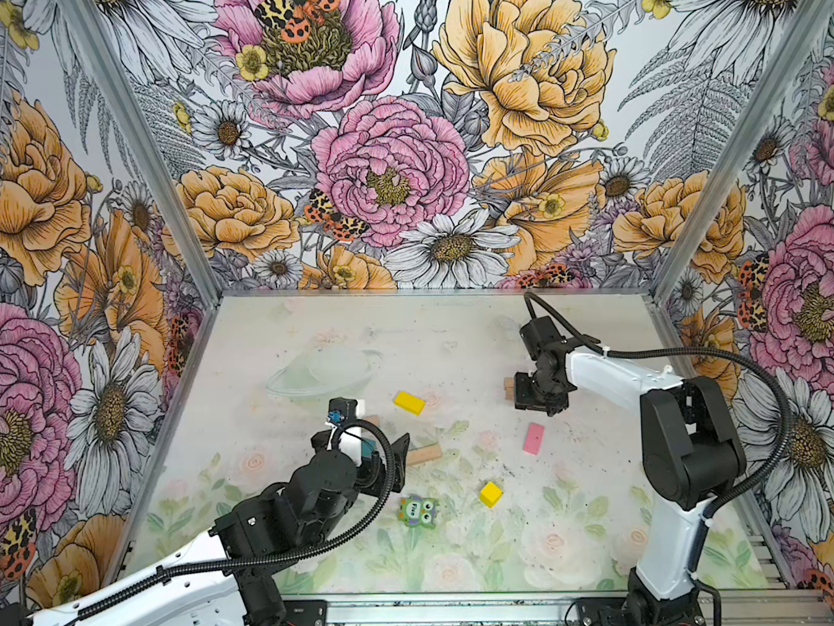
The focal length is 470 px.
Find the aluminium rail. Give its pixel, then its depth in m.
(357, 624), 0.769 m
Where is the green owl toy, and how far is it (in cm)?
(414, 510), 86.0 cm
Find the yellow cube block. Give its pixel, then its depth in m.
(491, 493), 0.876 m
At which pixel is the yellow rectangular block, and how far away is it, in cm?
(403, 399), 102.7 cm
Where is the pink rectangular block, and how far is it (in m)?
(533, 441), 0.964 m
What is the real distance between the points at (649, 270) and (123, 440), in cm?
127.9
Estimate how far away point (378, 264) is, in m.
1.21
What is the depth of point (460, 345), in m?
1.13
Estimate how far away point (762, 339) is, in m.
0.92
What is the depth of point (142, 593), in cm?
47.1
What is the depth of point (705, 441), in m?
0.55
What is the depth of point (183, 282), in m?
1.14
